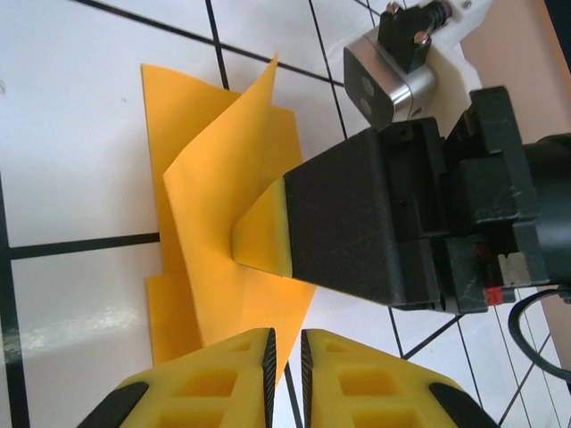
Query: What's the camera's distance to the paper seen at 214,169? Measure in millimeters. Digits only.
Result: 156
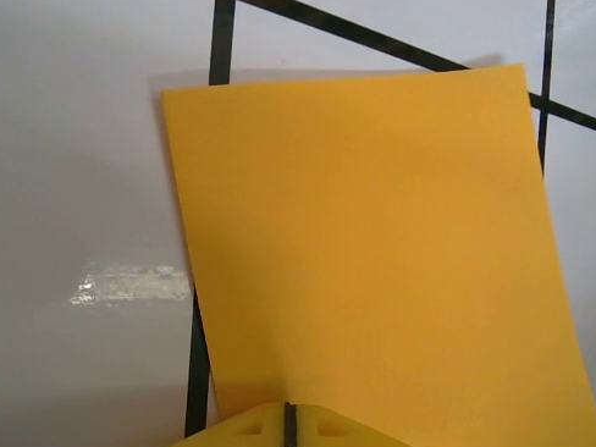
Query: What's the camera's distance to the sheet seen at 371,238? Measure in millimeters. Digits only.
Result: 105
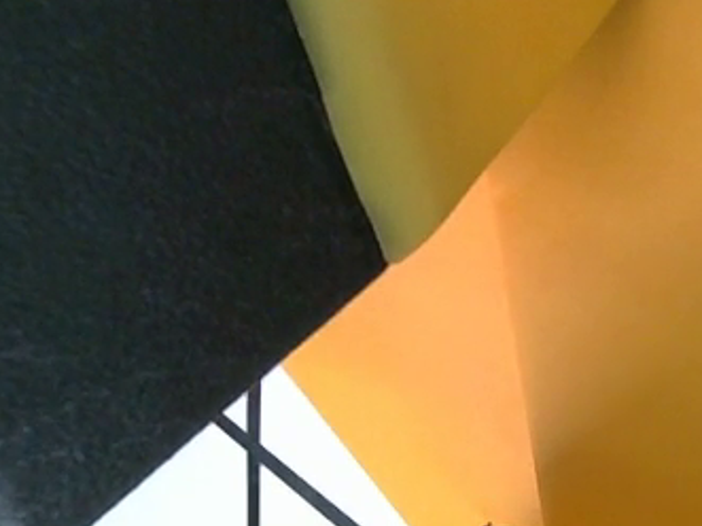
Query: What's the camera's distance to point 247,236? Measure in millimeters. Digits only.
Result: 55
